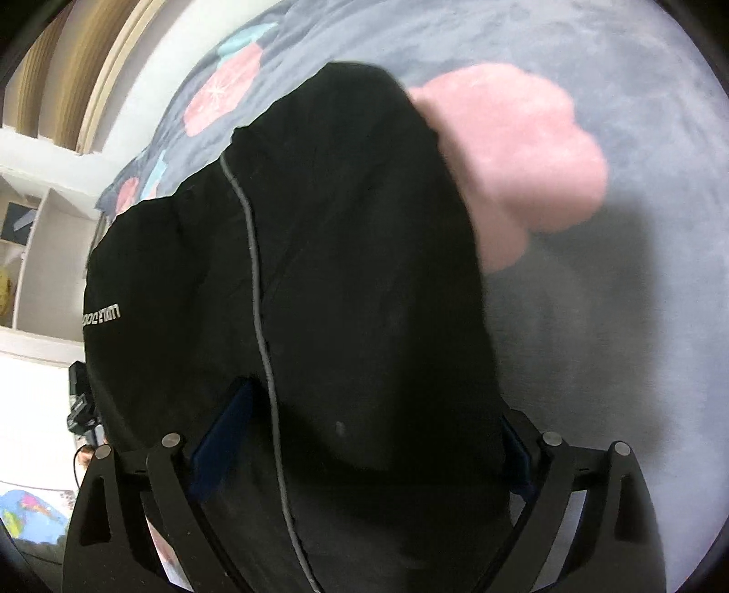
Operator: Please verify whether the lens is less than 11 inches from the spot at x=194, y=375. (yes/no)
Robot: Yes
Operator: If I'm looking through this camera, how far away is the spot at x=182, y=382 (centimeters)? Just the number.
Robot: 11.3
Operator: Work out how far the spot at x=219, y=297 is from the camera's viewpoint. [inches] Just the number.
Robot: 4.9
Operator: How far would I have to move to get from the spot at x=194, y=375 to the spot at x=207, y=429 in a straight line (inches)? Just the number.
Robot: 2.0
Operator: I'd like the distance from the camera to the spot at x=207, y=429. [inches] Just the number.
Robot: 2.9
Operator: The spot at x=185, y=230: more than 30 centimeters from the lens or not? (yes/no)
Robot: No
